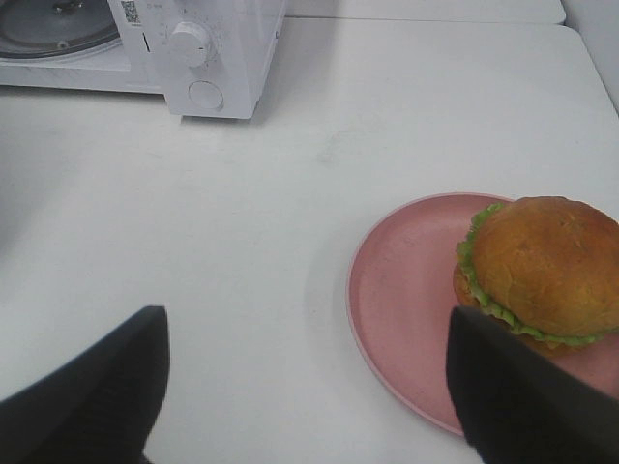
how far between the burger at (542, 266) and the round pink plate at (401, 290) 11.6 centimeters.
how far between the point at (325, 289) and the point at (110, 27) 40.9 centimeters.
how far between the point at (569, 293) and the point at (23, 236) 45.2 centimeters.
how far between the point at (38, 392) and the point at (499, 289) 29.7 centimeters.
distance from camera to the round pink plate at (401, 290)? 39.5 centimeters.
What depth would a depth sensor at the camera report for the burger at (542, 266)? 30.9 centimeters.
Check whether the point at (401, 273) lies at a greater depth than the point at (110, 27). No.
Guess how far the point at (23, 236) is from the lens. 45.1 centimeters.
